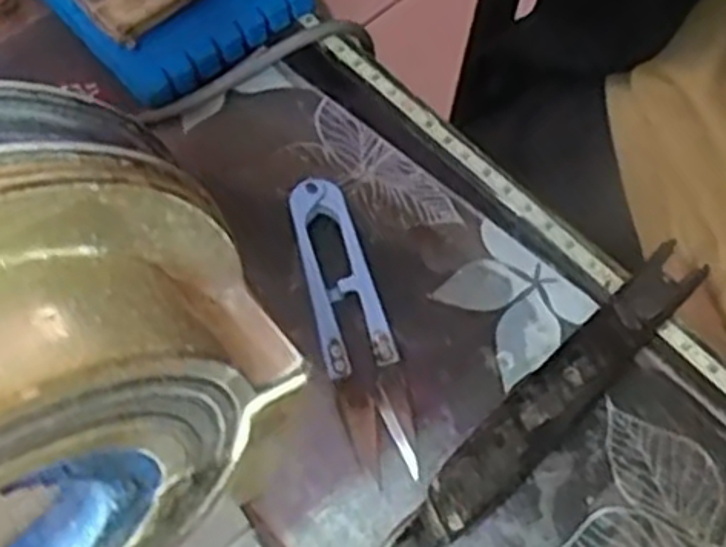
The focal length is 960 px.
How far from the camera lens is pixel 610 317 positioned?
0.31 metres

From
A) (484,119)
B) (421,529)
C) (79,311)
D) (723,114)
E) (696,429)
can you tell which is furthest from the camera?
(484,119)

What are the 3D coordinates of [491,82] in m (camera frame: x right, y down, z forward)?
(0.075, -0.111, 0.548)

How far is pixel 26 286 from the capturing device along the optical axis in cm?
12.0

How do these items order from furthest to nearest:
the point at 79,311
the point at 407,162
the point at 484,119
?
the point at 484,119 → the point at 407,162 → the point at 79,311

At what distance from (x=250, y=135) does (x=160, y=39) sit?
52 millimetres

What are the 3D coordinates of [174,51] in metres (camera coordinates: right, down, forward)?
(-0.072, -0.085, 0.359)

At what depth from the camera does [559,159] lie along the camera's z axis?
51.2 centimetres

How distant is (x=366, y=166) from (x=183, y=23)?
3.68 inches

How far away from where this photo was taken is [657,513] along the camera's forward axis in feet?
0.95

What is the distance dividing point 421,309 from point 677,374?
0.08 m

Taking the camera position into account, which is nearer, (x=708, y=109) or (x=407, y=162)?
(x=407, y=162)

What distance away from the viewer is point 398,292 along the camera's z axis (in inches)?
12.75

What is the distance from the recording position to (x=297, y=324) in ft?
1.04

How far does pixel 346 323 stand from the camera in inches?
12.41

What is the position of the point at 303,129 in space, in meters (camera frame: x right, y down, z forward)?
(-0.022, -0.054, 0.354)

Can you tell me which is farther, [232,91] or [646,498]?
[232,91]

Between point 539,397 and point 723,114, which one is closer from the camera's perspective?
point 539,397

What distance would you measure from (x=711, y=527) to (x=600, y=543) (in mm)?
33

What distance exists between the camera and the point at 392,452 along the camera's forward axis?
299mm

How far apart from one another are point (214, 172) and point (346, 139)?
5.0cm

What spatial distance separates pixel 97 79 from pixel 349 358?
14.3cm

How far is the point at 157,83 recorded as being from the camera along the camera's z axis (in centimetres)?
35.3
